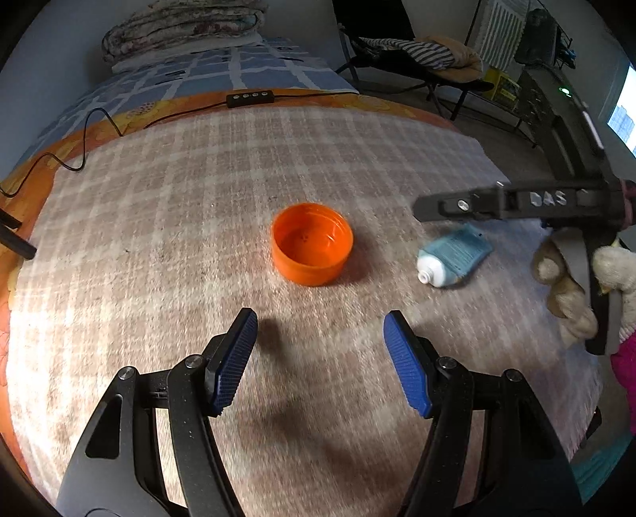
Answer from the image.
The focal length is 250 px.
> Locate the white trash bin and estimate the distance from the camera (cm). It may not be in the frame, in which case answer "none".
none
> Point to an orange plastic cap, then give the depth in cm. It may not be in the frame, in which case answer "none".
<312, 245>, 15.5 centimeters
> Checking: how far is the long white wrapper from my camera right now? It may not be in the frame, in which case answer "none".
none
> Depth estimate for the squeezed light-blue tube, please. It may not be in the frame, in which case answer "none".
About 16.3 centimeters
